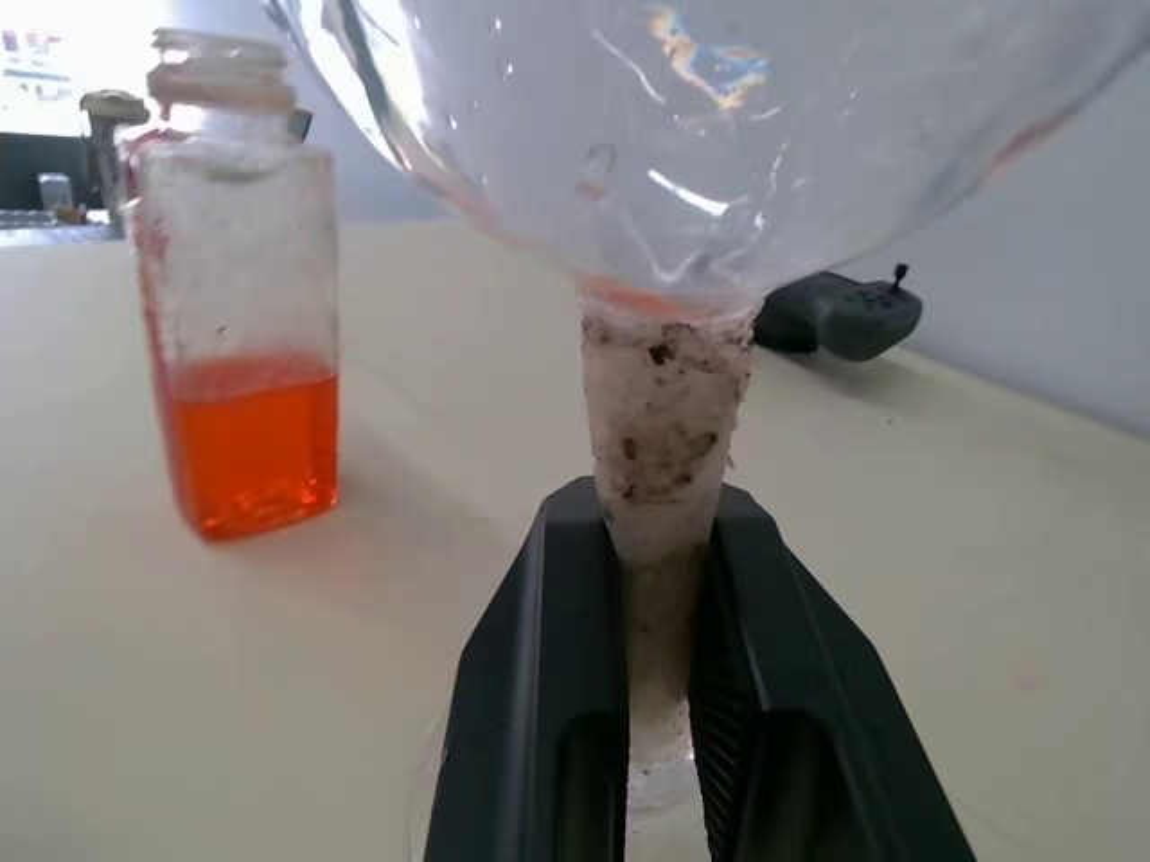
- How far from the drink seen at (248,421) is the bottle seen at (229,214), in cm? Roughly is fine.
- ~7 cm
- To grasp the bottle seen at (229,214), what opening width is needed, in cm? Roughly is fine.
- ~6 cm
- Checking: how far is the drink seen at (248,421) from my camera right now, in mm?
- ~242 mm
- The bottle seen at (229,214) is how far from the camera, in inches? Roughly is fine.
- ~8 in
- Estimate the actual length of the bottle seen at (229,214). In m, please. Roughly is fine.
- ~0.16 m
